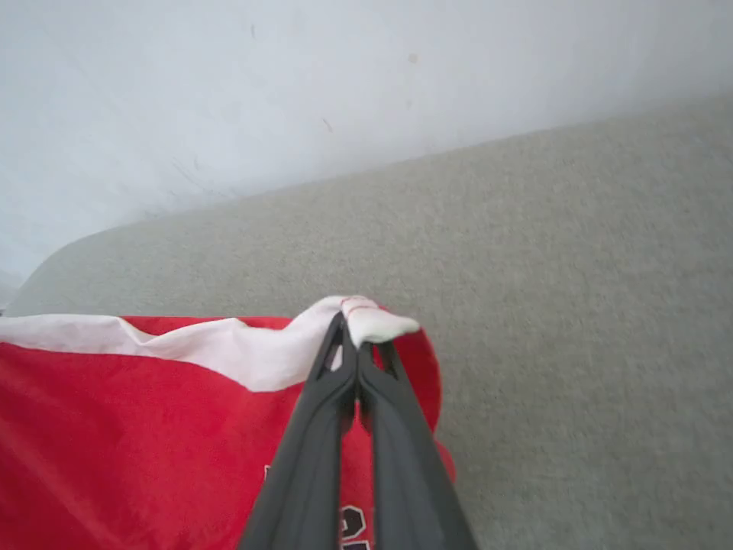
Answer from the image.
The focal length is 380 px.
Looking through the camera, pixel [213, 284] is about 33.9 centimeters away.
Pixel [564, 101] and pixel [453, 199] sit about 22.6 centimeters from each other.
The camera is separated from pixel [564, 101] by 41.3 centimeters.
In camera coordinates, pixel [453, 199] has a depth of 30.3 centimeters.
Of pixel [365, 89] and pixel [444, 246], the one farther from the camera is pixel [365, 89].
